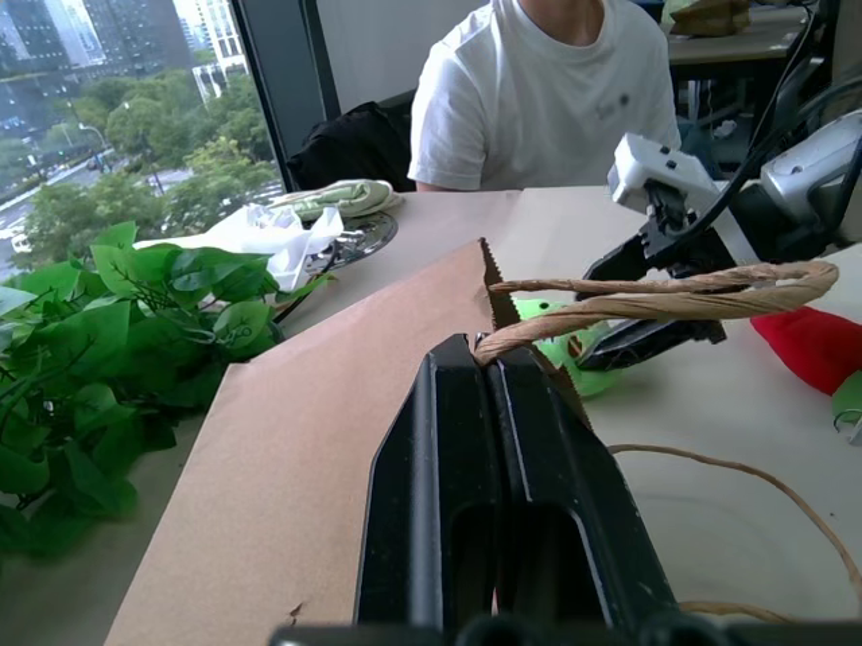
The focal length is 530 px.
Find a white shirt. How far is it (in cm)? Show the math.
Position in the image: (519, 108)
Endpoints: (415, 97), (671, 89)
Size in pixels = √((671 - 415)² + (97 - 89)²) = 256 px
Physical size ≈ 43.2 cm
Distance = focal length · physical size / size in pixels = 530 · 43.2 / 256 = 89.4 cm
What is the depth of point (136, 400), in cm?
36.9
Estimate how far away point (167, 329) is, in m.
0.371
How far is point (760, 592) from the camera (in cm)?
21.3
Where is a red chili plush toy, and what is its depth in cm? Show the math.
Position in the image: (818, 343)
Endpoints: (785, 362), (838, 316)
Size in pixels = √((838 - 785)² + (362 - 316)²) = 70 px
Physical size ≈ 4.0 cm
Distance = focal length · physical size / size in pixels = 530 · 4.0 / 70 = 30.3 cm
